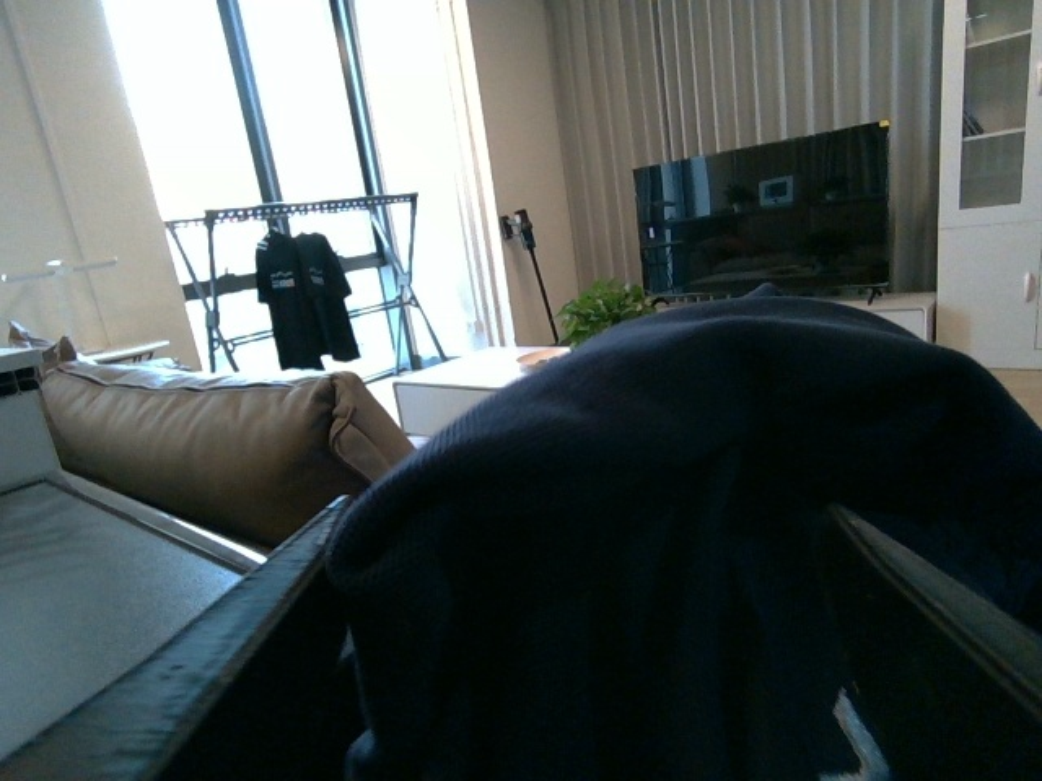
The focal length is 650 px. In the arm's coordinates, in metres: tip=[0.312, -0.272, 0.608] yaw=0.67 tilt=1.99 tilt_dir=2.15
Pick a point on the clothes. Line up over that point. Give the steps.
Clothes: pixel (684, 521)
Where the gripper would land: (599, 595)
Error right in the image ≈ 0.015 m
Error up in the image ≈ 0.003 m
Image right, in the arm's axes = (cos(yaw), sin(yaw)) = (cos(0.67), sin(0.67)) = (0.784, 0.621)
Image up, in the arm's axes = (-sin(yaw), cos(yaw)) = (-0.621, 0.784)
Move = error right * image right + error up * image up = 0.015 * (0.784, 0.621) + 0.003 * (-0.621, 0.784) = (0.010, 0.012) m
Goal = tip + move = (0.312, -0.272) + (0.010, 0.012) = (0.322, -0.260) m
Length of the move = sqrt(0.010^2 + 0.012^2) = 0.016 m
Lined up before moving (within 0.02 m)? 0.016 < 0.02, so yes
